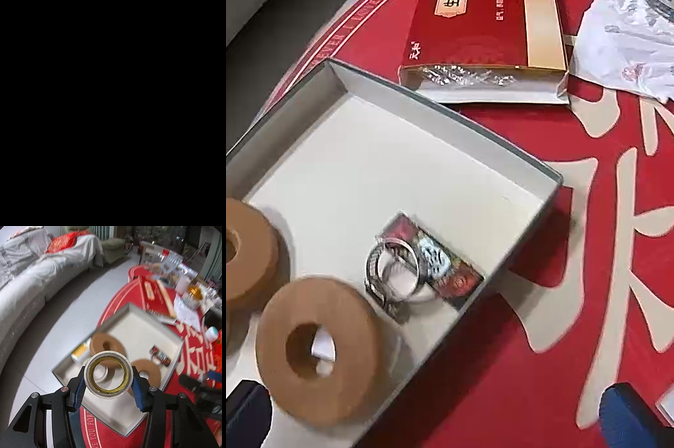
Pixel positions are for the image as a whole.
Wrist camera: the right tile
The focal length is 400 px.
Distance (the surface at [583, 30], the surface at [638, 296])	23.6 cm
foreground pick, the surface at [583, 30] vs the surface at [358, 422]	The surface at [358, 422]
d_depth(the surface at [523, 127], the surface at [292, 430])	7.6 cm
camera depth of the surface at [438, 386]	20.8 cm
